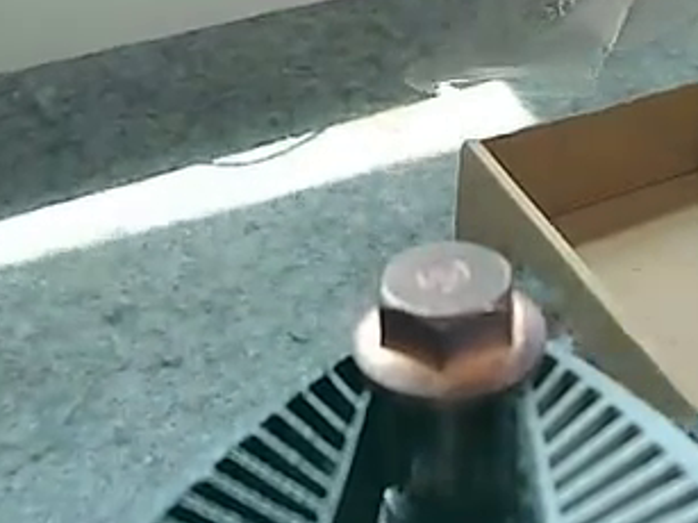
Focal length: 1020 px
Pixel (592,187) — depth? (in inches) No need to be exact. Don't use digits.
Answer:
sixteen inches
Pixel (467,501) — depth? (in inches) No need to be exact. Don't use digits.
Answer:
five inches
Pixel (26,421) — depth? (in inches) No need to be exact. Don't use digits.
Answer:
thirteen inches
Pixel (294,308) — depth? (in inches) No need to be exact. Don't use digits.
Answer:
fifteen inches
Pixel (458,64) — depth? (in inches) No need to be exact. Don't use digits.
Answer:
nineteen inches
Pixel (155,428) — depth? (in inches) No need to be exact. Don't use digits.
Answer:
thirteen inches
